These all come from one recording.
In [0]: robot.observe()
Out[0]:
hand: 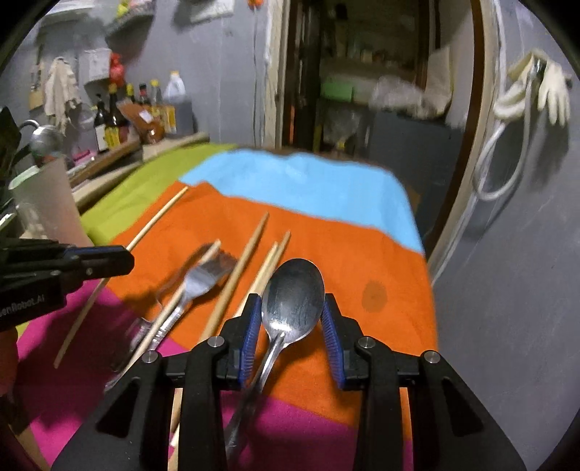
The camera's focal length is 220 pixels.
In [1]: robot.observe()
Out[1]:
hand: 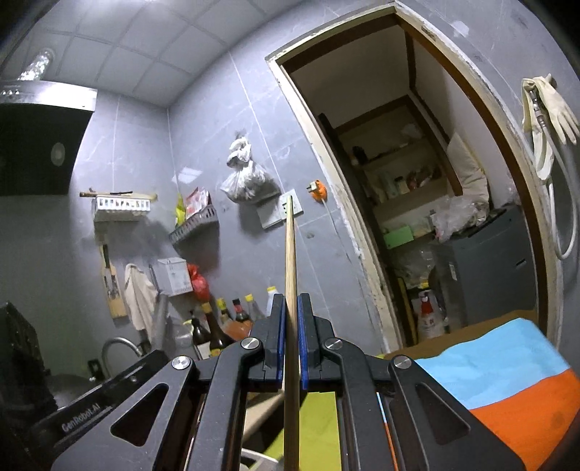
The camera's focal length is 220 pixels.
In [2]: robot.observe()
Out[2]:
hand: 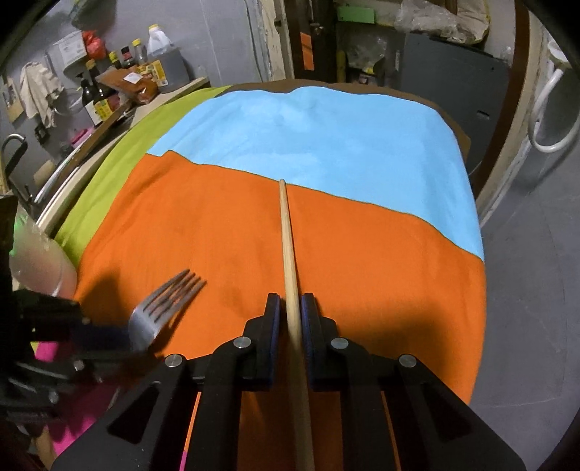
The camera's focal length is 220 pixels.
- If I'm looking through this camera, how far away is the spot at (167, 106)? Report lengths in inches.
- About 13.0 in
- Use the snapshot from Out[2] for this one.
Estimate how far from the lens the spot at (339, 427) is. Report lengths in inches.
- About 3.1 in
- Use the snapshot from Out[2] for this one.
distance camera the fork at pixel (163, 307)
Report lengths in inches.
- About 4.5 in
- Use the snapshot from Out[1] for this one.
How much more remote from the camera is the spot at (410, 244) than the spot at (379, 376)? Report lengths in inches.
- About 63.3 in
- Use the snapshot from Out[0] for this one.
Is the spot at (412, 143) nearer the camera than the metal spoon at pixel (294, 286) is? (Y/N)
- N
